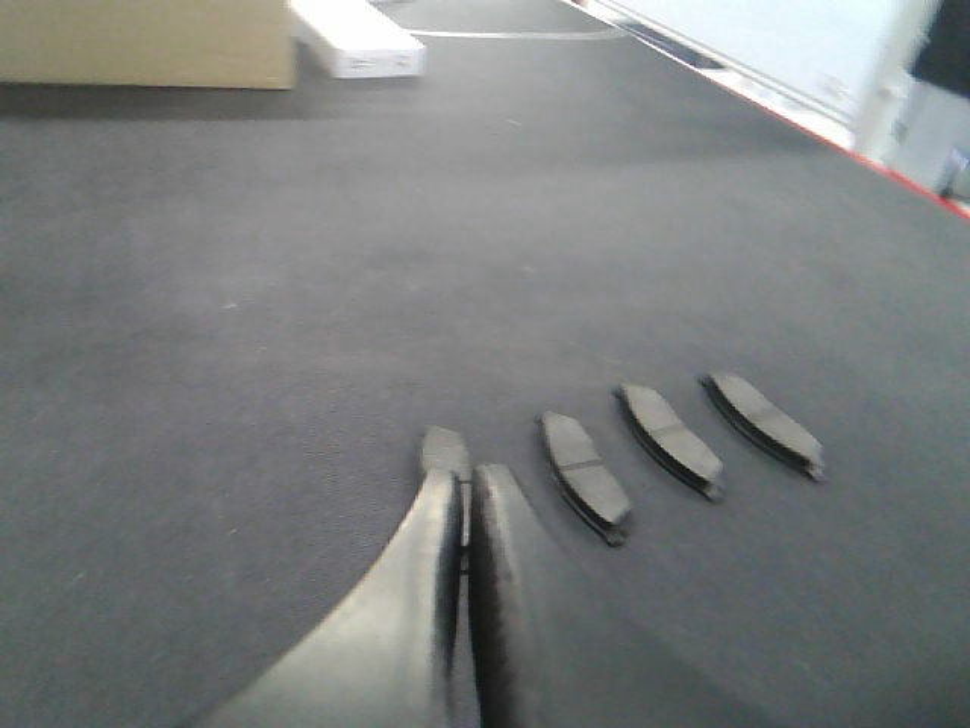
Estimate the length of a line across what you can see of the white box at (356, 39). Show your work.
True size ≈ 18.4 cm
Endpoints: (305, 39), (416, 39)
Size in pixels = 416 - 305 = 111 px
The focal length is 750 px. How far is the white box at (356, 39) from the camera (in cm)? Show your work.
Depth = focal length * true size / size in pixels = 750 * 18.4 / 111 = 124.3 cm
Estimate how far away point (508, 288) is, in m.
0.691
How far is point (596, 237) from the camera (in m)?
0.799
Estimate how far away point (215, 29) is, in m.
1.012
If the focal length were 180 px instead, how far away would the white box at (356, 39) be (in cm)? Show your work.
Depth = focal length * true size / size in pixels = 180 * 18.4 / 111 = 29.8 cm
